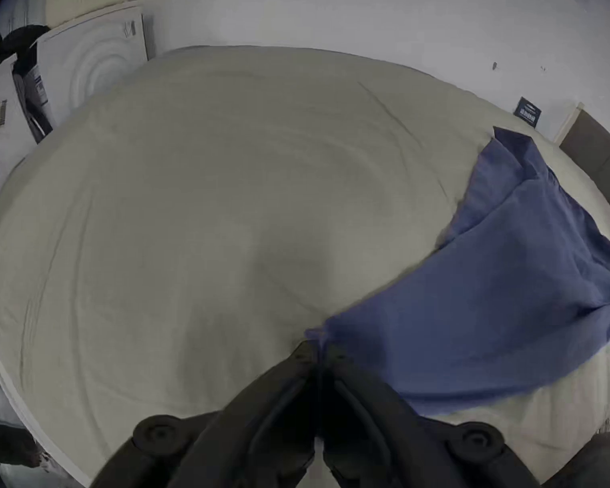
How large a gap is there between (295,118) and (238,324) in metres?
0.229

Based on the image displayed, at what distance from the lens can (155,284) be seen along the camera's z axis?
4.92 inches

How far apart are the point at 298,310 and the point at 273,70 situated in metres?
0.476

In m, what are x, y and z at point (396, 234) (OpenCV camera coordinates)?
(0.066, -0.007, 0.157)

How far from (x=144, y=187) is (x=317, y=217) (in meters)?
0.158

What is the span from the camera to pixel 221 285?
129 mm

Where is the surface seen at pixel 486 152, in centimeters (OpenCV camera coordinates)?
(26.9, -14.1, 25.0)

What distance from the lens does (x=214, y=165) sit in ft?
0.611

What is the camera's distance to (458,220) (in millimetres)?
173

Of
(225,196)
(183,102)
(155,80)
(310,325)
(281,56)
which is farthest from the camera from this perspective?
(281,56)

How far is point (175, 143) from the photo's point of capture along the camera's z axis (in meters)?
0.207

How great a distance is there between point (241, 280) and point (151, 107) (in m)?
0.352

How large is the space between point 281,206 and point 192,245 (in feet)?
0.226

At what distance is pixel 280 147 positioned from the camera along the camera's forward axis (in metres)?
0.205

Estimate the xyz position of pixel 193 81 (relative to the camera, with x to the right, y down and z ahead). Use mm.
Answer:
(-223, -316, 337)

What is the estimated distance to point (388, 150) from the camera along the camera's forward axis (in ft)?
0.717

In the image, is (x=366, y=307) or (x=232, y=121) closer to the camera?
(x=366, y=307)

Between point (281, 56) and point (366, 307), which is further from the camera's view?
point (281, 56)

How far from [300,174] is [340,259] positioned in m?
0.083

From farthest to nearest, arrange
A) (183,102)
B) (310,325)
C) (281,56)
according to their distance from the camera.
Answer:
1. (281,56)
2. (183,102)
3. (310,325)

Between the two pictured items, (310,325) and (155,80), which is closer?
(310,325)

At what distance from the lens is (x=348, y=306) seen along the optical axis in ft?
0.419

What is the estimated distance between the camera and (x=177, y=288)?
0.125m
